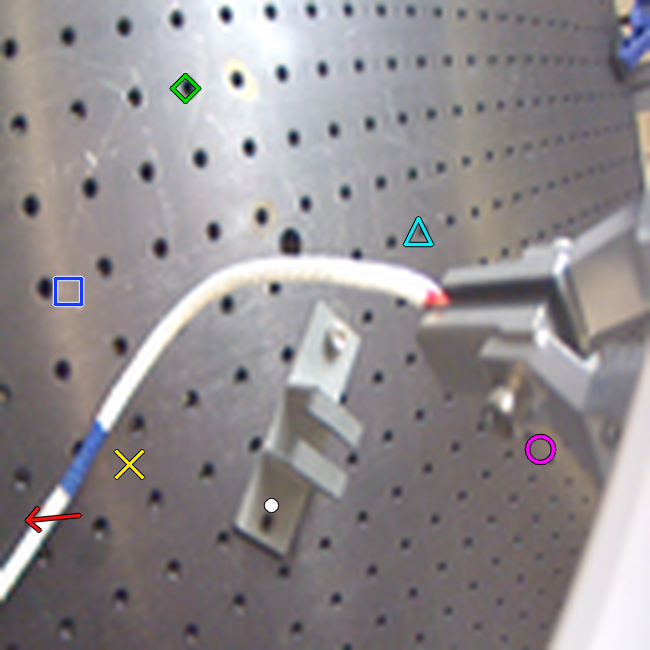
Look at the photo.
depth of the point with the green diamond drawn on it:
24.0 cm
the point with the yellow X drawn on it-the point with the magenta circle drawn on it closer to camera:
The point with the yellow X drawn on it
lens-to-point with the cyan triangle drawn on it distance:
30.4 cm
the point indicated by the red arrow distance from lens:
18.0 cm
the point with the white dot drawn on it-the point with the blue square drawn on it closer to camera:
The point with the blue square drawn on it
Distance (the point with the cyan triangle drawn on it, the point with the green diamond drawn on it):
14.3 cm
